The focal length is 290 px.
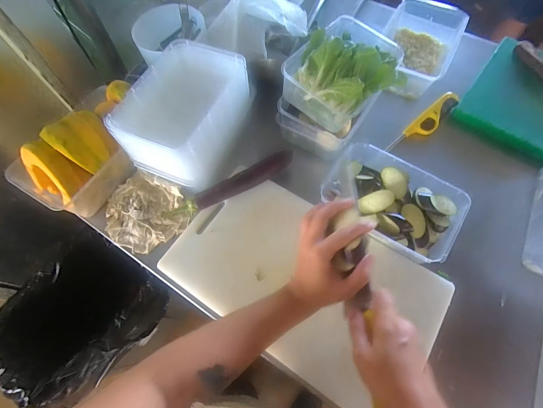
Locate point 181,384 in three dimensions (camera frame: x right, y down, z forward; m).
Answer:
(-0.091, 0.182, 0.290)

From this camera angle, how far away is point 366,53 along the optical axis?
0.475 meters

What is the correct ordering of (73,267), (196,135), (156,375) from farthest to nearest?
(73,267)
(196,135)
(156,375)

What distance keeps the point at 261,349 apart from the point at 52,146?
43.8 cm

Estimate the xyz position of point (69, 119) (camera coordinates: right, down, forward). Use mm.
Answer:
(-328, -137, 467)

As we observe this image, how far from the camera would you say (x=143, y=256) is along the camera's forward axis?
51.9cm

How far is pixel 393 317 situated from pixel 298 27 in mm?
590

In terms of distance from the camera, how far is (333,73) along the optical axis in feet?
1.572

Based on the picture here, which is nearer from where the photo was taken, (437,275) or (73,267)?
(437,275)

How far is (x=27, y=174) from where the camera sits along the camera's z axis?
0.534 m

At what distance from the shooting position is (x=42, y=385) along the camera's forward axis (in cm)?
67.9

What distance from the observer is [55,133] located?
0.466m

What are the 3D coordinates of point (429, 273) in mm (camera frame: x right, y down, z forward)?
(255, 113, 464)

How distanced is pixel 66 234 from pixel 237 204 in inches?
23.76

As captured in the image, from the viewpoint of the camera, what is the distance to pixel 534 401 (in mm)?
405

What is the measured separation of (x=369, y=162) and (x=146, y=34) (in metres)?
0.529

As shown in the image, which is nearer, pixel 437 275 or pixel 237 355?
pixel 237 355

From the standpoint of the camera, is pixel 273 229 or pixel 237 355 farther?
pixel 273 229

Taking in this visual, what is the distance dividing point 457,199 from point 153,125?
565 mm

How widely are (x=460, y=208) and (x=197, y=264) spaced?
45.9 centimetres

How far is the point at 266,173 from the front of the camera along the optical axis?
553mm

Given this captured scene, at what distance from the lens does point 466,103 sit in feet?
2.055

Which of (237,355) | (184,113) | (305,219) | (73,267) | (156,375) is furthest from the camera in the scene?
(73,267)
